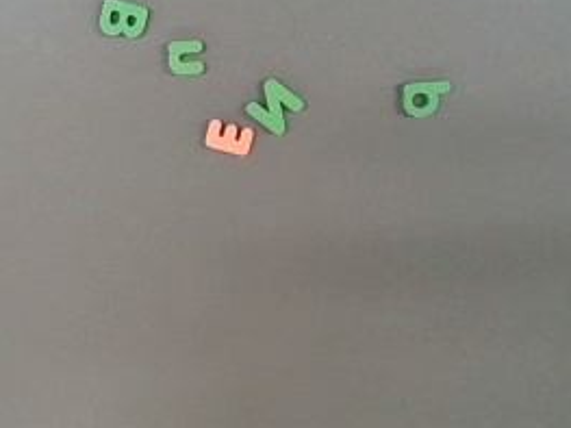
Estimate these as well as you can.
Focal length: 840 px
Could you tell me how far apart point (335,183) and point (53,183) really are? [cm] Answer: 20.6
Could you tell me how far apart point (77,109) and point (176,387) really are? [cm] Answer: 22.6
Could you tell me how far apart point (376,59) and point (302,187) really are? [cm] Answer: 10.4
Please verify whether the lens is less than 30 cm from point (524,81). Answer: Nope.
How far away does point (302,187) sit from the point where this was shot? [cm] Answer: 62.3
